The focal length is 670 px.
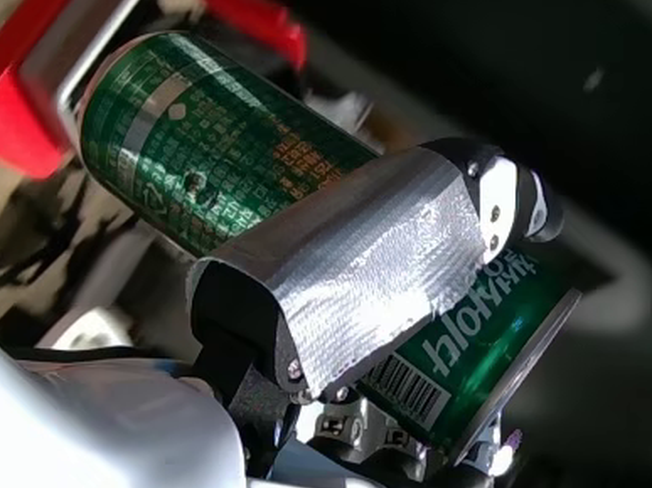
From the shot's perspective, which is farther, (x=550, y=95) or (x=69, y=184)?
(x=69, y=184)

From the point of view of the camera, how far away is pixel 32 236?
318.9 centimetres

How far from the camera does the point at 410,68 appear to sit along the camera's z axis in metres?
3.06

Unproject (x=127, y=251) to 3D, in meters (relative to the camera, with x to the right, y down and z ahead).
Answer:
(-0.928, 0.040, 3.198)

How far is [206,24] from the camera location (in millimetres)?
1333

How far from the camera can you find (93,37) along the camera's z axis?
3.965 ft

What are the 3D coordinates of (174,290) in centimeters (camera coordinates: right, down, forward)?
(-74.1, 23.2, 332.6)

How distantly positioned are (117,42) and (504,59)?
73.53 inches

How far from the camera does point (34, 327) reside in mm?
3710

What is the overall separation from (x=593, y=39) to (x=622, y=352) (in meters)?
1.95

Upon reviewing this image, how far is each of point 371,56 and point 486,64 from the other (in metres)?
0.60

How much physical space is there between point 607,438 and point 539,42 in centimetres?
304.9

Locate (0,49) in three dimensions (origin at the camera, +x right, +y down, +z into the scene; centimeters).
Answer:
(-55.0, -32.9, 118.9)

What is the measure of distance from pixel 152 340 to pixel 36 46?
87.27 inches

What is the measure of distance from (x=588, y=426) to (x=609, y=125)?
8.655 ft

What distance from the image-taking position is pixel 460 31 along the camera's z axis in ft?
9.02

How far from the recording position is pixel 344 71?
3.21 m

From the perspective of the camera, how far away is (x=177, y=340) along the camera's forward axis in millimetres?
3257

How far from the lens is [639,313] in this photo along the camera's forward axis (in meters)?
3.27
